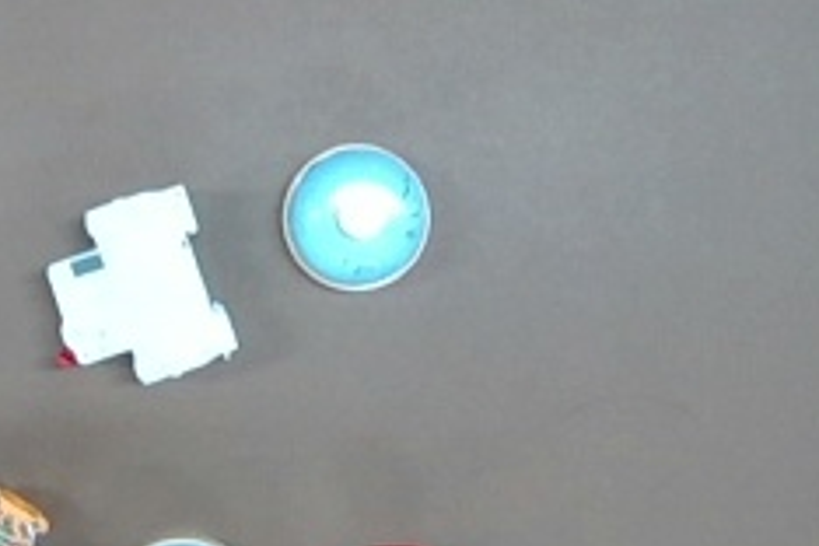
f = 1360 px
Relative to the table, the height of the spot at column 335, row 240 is thirty-two millimetres.
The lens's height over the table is six hundred four millimetres.
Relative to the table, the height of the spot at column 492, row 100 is zero millimetres.
